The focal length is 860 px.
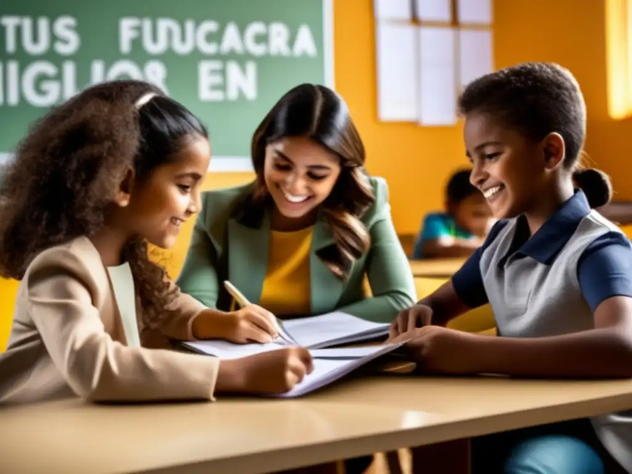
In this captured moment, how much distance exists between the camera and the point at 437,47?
3.31 metres

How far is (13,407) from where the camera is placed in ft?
2.70

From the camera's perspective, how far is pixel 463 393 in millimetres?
821

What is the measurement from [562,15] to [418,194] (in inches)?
32.1

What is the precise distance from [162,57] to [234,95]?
26 cm

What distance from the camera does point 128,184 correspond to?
0.99 meters

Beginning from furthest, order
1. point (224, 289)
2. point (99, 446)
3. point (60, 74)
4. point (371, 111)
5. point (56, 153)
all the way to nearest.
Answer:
point (371, 111) → point (60, 74) → point (224, 289) → point (56, 153) → point (99, 446)

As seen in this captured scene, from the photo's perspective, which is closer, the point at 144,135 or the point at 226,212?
the point at 144,135

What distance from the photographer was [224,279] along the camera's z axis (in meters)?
1.52

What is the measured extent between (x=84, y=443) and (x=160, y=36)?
2180 millimetres

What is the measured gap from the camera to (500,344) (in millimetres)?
887

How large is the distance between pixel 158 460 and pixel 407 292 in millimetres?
896

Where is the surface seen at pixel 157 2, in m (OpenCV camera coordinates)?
(-0.49, -0.73, 2.67)

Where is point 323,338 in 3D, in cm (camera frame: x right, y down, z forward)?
(1, 13, 113)

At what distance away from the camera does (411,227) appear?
328 centimetres

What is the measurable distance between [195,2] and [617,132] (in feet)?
4.79

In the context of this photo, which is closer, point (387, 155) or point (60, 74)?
point (60, 74)

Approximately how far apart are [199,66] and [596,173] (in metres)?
1.72

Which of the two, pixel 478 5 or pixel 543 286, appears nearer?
pixel 543 286

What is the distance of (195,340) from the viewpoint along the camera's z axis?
1.15m

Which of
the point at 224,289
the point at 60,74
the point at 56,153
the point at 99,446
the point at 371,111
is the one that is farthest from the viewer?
the point at 371,111

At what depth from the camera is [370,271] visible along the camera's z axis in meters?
1.51

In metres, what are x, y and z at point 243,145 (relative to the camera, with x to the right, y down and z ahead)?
(-0.23, -0.29, 2.73)
